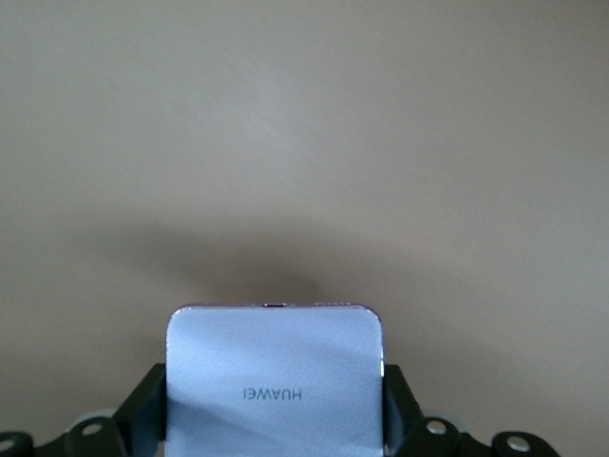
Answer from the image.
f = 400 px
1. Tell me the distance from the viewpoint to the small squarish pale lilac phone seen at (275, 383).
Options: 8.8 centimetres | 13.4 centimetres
13.4 centimetres
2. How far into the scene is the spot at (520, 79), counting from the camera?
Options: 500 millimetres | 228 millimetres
228 millimetres
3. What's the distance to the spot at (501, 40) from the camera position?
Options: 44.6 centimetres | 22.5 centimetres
22.5 centimetres
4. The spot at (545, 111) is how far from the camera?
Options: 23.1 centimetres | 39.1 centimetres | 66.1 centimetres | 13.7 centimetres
23.1 centimetres
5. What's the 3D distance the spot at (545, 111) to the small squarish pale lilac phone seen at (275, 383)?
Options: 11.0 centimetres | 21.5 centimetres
21.5 centimetres
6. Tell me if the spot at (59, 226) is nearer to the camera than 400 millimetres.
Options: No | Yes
Yes
